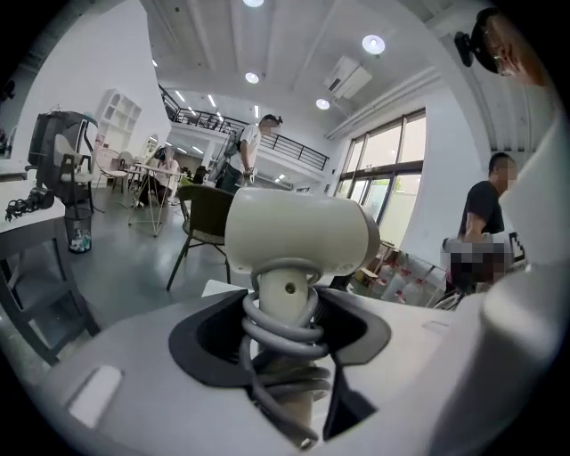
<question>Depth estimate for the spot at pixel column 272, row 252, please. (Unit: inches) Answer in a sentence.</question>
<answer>Seen from the camera, the spot at pixel column 272, row 252 lies at a depth of 3.8 in.</answer>
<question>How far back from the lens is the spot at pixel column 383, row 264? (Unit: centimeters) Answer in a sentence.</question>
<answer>In camera coordinates, the spot at pixel column 383, row 264 has a depth of 181.9 cm.</answer>
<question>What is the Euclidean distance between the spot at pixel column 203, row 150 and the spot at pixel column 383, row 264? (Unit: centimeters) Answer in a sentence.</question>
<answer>distance from the spot at pixel column 203, row 150 to the spot at pixel column 383, row 264 is roughly 835.2 cm</answer>
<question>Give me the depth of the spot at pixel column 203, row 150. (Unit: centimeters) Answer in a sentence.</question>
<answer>In this image, the depth of the spot at pixel column 203, row 150 is roughly 593.9 cm.</answer>
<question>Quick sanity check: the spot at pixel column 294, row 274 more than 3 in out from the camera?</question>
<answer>Yes</answer>
